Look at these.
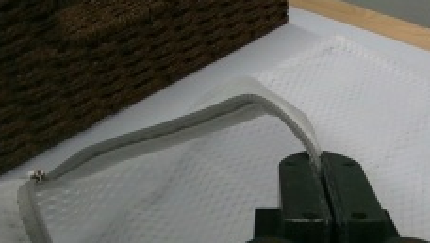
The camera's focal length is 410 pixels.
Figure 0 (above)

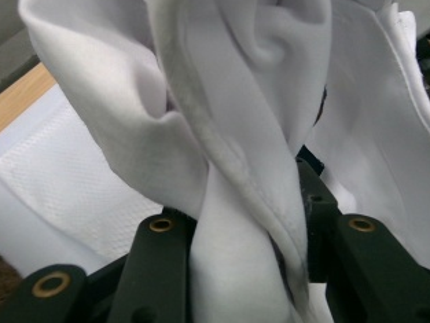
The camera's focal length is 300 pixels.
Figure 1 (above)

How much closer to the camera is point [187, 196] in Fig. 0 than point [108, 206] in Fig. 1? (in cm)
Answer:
7.2 cm.
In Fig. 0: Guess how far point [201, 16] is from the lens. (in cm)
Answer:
Around 35.8 cm.
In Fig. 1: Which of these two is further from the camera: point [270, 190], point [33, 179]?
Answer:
Point [33, 179].
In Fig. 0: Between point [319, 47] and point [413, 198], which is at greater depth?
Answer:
Point [319, 47].
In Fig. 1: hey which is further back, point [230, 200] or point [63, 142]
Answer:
Point [63, 142].
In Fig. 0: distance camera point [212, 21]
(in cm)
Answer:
Around 36.8 cm.
